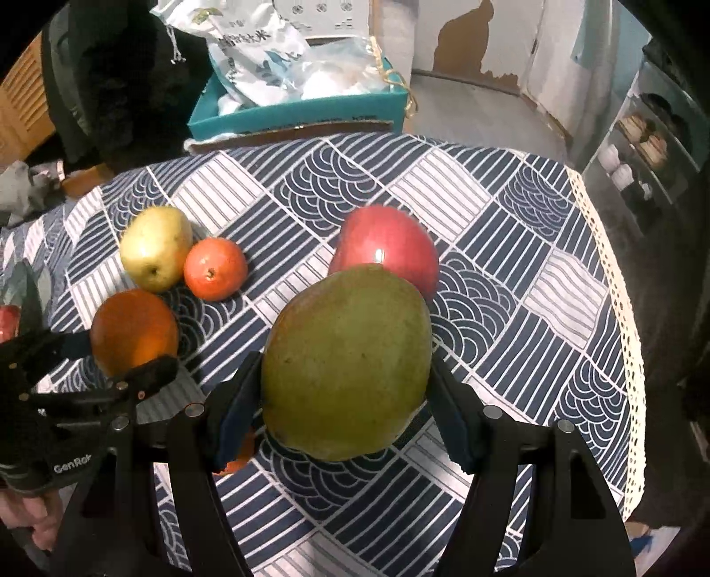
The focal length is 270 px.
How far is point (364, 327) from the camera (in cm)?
8.2
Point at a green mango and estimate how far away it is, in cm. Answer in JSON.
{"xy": [346, 363], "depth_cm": 7.9}
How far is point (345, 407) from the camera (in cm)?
7.8
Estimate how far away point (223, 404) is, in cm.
7.3
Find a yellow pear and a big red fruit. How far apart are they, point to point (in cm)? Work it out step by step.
Yellow pear: at (154, 247), depth ≈ 15.0 cm
Big red fruit: at (376, 233), depth ≈ 13.7 cm
Difference across the image ≈ 14.3 cm
Depth difference = 15.0 - 13.7 = 1.3 cm
Total distance = √(difference across the image² + depth difference²) = √(14.3² + 1.3²) = 14.4 cm
